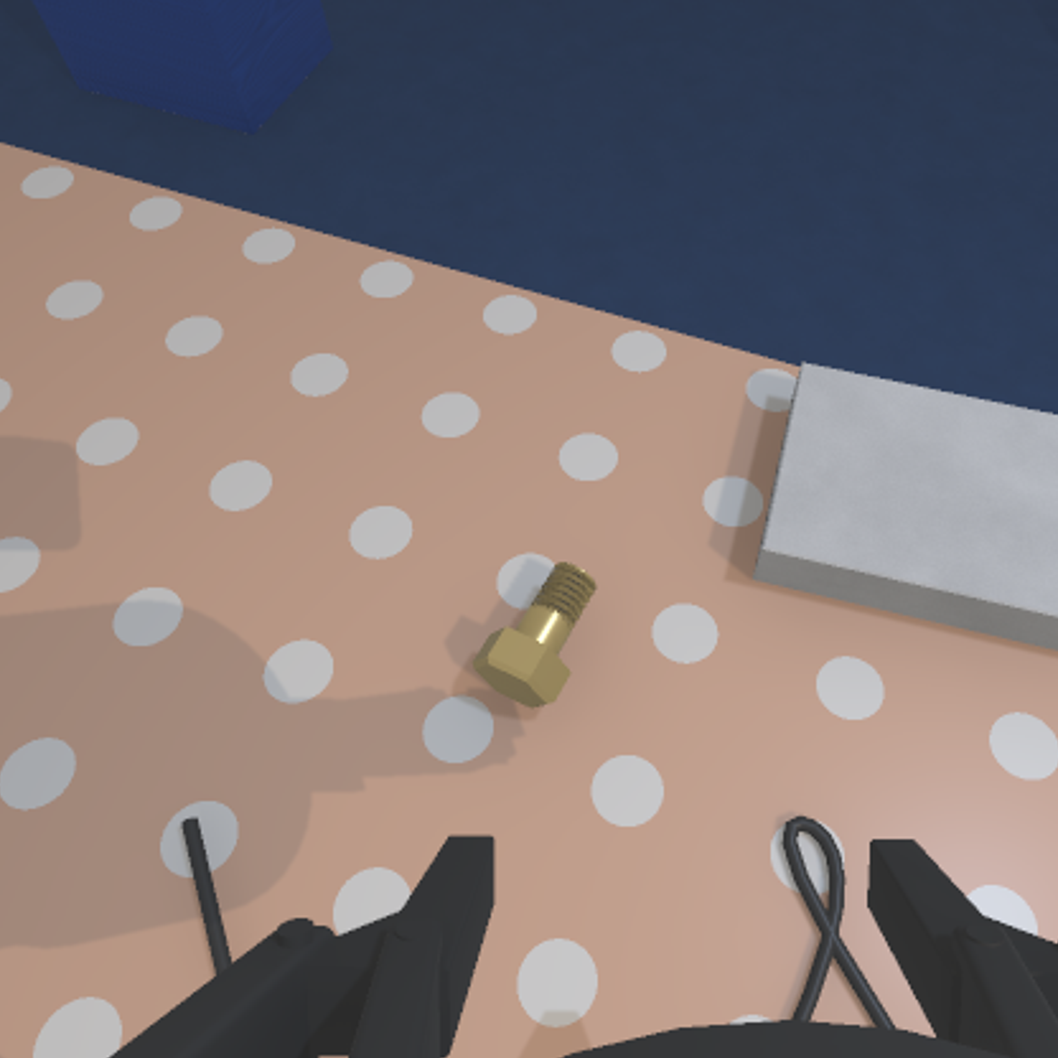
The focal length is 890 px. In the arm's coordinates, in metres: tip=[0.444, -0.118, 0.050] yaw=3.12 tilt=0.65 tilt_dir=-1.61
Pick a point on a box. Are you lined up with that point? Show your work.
Box: at (942, 509)
Going straight down, the gripper lands at: (653, 951)
Error right in the picture ~ 0.095 m
Error up in the picture ~ 0.134 m
Picture right, in the arm's axes = (cos(yaw), sin(yaw)) = (cos(3.12), sin(3.12)) = (-1.000, 0.022)
Picture up, in the arm's axes = (-sin(yaw), cos(yaw)) = (-0.022, -1.000)
Move = error right * picture right + error up * picture up = 0.095 * (-1.000, 0.022) + 0.134 * (-0.022, -1.000) = (-0.098, -0.132) m
Target = tip + move = (0.444, -0.118) + (-0.098, -0.132) = (0.346, -0.250) m
Length of the move = sqrt((-0.098)**2 + (-0.132)**2) = 0.164 m
Lined up (within 0.02 m)? 0.164 >= 0.02, so no
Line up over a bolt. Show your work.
Bolt: at (537, 639)
Going straight down, the gripper lands at: (653, 951)
Error right in the picture ~ -0.035 m
Error up in the picture ~ 0.085 m
Picture right, in the arm's axes = (cos(yaw), sin(yaw)) = (cos(3.12), sin(3.12)) = (-1.000, 0.022)
Picture up, in the arm's axes = (-sin(yaw), cos(yaw)) = (-0.022, -1.000)
Move = error right * picture right + error up * picture up = -0.035 * (-1.000, 0.022) + 0.085 * (-0.022, -1.000) = (0.033, -0.086) m
Target = tip + move = (0.444, -0.118) + (0.033, -0.086) = (0.477, -0.204) m
Length of the move = sqrt(0.033**2 + (-0.086)**2) = 0.092 m
Lined up to begin with (within 0.02 m)? 0.092 >= 0.02, so no
